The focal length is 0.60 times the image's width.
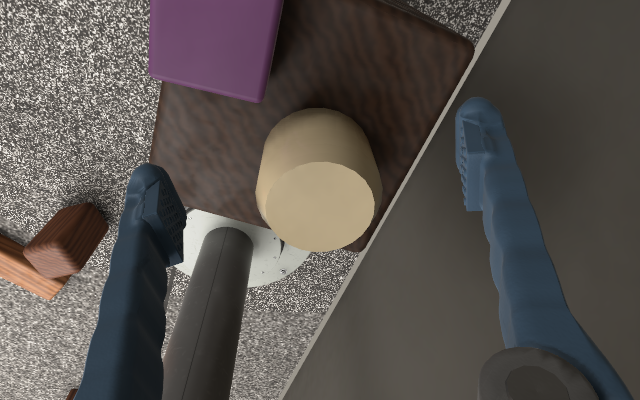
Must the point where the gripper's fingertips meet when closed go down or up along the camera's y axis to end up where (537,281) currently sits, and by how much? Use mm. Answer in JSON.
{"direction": "down", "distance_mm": 35}

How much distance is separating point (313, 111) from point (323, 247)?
0.125 metres

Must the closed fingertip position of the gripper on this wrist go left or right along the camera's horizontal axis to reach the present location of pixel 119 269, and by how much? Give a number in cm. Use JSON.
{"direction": "left", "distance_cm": 5.9}

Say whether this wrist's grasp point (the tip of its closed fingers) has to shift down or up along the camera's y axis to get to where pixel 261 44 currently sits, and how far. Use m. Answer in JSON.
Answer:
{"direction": "up", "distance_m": 0.098}

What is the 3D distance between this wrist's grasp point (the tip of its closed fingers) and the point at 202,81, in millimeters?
170

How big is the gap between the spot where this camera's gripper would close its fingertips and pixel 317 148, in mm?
131

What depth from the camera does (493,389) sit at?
2.61 inches

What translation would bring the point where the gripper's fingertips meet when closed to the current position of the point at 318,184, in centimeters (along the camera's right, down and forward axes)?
(0.2, 0.5, 13.3)

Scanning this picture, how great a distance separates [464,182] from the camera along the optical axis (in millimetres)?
142

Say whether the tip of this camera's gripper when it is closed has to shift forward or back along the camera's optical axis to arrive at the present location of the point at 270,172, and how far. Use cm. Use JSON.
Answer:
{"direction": "forward", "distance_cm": 13.7}

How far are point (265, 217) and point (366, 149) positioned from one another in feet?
0.340

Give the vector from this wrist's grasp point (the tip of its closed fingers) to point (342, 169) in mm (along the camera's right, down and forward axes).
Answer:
(21, -7, 127)

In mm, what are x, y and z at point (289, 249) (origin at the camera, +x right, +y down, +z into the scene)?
(-102, 165, 1310)

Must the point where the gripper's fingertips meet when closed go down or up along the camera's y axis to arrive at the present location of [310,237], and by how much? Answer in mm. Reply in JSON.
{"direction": "down", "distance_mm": 49}

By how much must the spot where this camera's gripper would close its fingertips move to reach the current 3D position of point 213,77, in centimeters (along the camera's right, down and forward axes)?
(-7.8, -7.7, 12.4)

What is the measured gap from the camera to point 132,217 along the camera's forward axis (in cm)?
14.3

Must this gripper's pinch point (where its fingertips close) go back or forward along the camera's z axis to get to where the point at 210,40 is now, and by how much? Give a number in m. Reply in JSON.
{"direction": "forward", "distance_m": 0.110}

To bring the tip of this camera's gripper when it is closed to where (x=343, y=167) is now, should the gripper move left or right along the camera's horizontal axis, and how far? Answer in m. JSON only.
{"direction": "right", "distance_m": 0.021}

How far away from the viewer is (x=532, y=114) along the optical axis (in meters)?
0.770

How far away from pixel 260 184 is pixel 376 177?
3.78 inches
